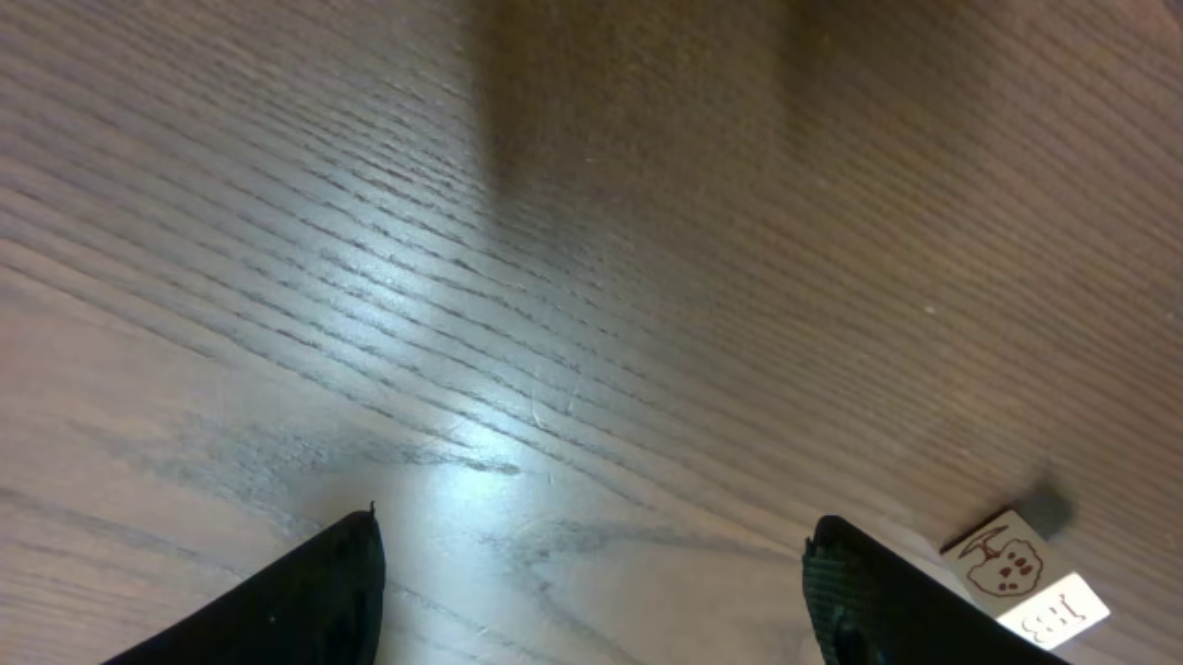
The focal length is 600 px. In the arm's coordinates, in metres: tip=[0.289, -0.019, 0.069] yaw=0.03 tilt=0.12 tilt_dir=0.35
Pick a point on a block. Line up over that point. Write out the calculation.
Block: at (1024, 584)
Where the gripper would land: (560, 336)
Offset right in the picture: about 0.148 m
Offset up in the picture: about -0.082 m
Picture right, in the arm's axes = (cos(yaw), sin(yaw)) = (cos(0.03), sin(0.03)) = (1.000, 0.030)
Picture up, in the arm's axes = (-sin(yaw), cos(yaw)) = (-0.030, 1.000)
Move = offset right * picture right + offset up * picture up = 0.148 * (1.000, 0.030) + (-0.082) * (-0.030, 1.000) = (0.150, -0.078) m
Target = tip + move = (0.289, -0.019) + (0.150, -0.078) = (0.439, -0.097) m
Length of the move = sqrt(0.150^2 + (-0.078)^2) = 0.169 m
Lined up before the move (within 0.02 m)? 0.169 >= 0.02, so no
